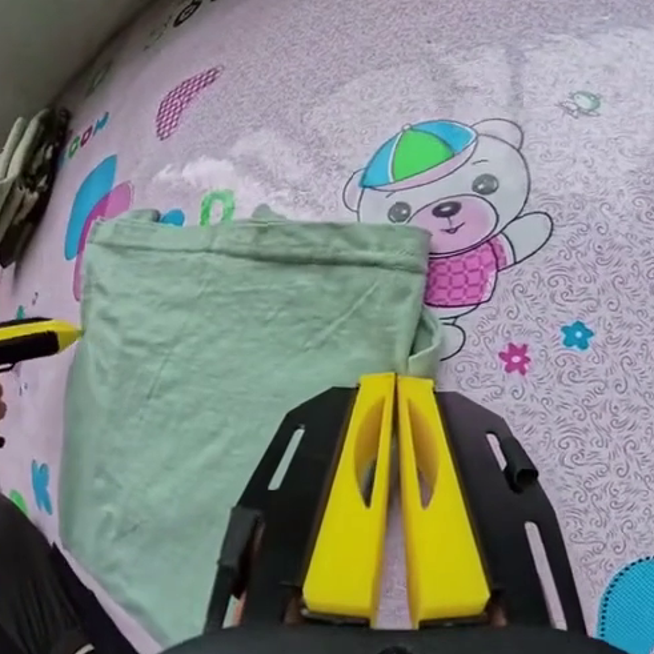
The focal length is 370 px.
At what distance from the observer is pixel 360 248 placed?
21.1 centimetres

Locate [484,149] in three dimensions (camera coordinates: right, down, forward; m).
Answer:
(0.090, -0.110, 0.201)

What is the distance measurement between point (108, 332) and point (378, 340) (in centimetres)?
28.2

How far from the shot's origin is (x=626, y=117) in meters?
0.158

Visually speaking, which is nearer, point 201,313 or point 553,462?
point 553,462

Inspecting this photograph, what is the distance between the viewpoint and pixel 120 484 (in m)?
0.310

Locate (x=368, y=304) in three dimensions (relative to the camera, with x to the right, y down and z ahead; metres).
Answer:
(0.023, -0.013, 0.207)

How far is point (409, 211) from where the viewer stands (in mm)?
220

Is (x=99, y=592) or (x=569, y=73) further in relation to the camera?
(x=99, y=592)

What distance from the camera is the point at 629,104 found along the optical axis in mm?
157

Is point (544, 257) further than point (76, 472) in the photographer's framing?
No

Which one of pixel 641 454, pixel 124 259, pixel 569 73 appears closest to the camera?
pixel 641 454

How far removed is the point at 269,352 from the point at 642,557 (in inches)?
9.91

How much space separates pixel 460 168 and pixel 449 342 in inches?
4.21

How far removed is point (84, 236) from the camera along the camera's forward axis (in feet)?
1.520

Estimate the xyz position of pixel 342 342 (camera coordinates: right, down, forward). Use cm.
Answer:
(0.9, 0.9, 21.4)

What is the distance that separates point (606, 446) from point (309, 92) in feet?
1.079

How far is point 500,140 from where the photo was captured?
197 millimetres

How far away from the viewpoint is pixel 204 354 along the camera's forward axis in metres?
0.282

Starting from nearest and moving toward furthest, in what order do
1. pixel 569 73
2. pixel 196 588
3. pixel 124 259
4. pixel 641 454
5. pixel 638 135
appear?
pixel 641 454 → pixel 638 135 → pixel 569 73 → pixel 196 588 → pixel 124 259

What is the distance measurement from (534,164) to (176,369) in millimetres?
290

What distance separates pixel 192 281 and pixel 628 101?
0.336 m

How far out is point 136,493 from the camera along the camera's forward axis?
0.964 ft
